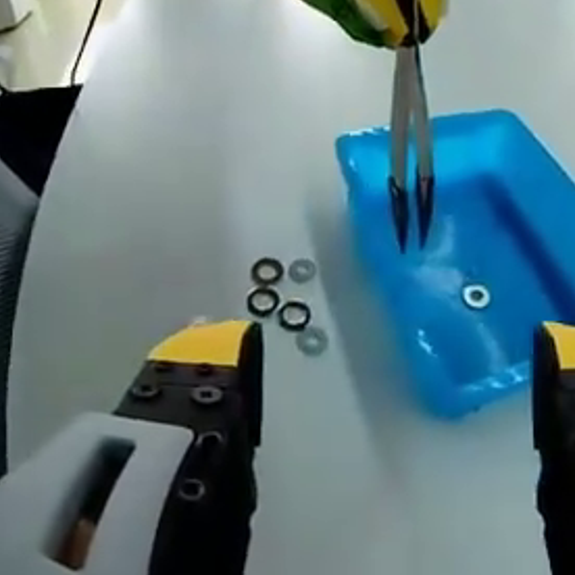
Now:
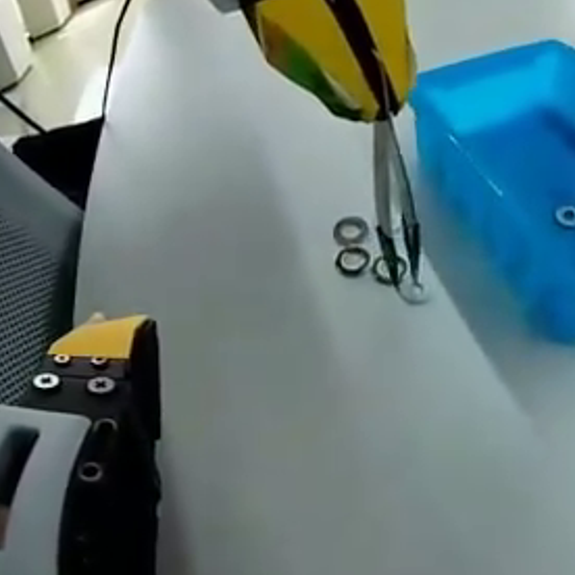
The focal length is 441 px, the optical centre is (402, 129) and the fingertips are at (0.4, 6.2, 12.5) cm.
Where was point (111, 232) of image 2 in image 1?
[60, 233]
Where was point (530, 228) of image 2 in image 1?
[434, 303]
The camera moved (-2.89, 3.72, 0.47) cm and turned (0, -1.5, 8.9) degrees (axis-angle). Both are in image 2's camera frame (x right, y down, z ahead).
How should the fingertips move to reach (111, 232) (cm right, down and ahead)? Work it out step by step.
Match in image 1: (60, 233)
Lens distortion: too large to triangulate
Depth by eye: about 23.8 cm
Right of the camera: about -19.1 cm
Down from the camera: about 6.7 cm
Offset = (right, down, depth) - fingertips = (-19.1, 6.7, 23.8) - (0.4, 6.2, 12.5) = (-19.5, 0.5, 11.3) cm
Would the fingertips close on that exact spot? no
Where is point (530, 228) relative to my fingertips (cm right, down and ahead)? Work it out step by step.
Match in image 1: (434, 303)
Lens distortion: too large to triangulate
Depth by eye: about 16.7 cm
Right of the camera: about 5.1 cm
Down from the camera: about 3.9 cm
Offset = (right, down, depth) - fingertips = (5.1, 3.9, 16.7) - (0.4, 6.2, 12.5) = (4.7, -2.3, 4.2) cm
Would the fingertips close on that exact spot? no
